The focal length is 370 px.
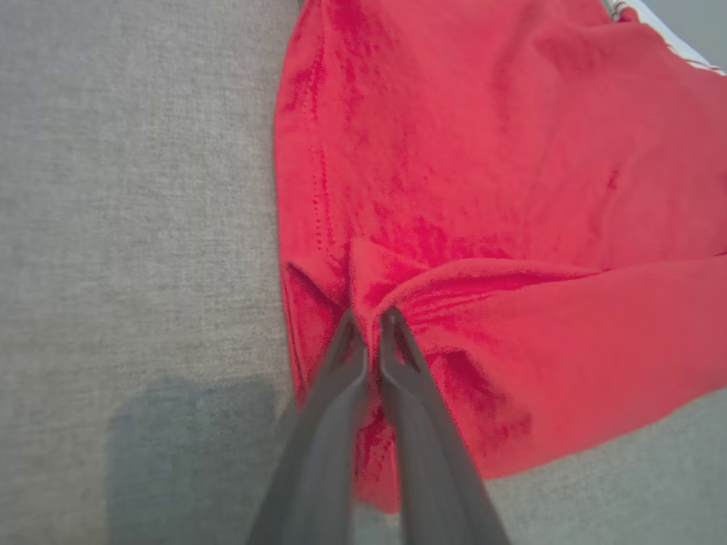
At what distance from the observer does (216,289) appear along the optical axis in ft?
0.342

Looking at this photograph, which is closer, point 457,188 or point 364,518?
point 364,518

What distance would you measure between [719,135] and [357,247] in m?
0.280

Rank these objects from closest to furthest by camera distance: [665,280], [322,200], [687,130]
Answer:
[322,200], [665,280], [687,130]

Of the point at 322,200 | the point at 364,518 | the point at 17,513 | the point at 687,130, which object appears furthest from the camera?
the point at 687,130

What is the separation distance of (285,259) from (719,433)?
0.231 meters

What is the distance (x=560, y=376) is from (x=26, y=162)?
0.575 ft

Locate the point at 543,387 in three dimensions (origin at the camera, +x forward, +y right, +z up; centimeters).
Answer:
(12.5, 6.3, -4.0)

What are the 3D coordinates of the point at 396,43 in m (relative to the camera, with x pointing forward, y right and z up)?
(0.141, 0.012, 0.086)

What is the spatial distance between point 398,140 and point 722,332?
179mm

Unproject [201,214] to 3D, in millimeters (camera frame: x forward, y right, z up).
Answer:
(109, -47, 17)

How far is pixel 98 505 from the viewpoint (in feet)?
0.268

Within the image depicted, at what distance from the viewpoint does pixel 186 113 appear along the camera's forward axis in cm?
11.9

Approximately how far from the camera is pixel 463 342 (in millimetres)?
117

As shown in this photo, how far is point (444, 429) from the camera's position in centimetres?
6.5

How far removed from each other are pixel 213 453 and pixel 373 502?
0.045 metres

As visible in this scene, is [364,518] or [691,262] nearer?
[364,518]

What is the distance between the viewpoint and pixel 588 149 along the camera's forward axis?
0.181 meters

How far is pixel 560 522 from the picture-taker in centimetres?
12.4

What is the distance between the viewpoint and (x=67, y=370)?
87 millimetres

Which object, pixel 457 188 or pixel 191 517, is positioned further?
pixel 457 188

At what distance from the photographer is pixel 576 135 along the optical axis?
0.182m
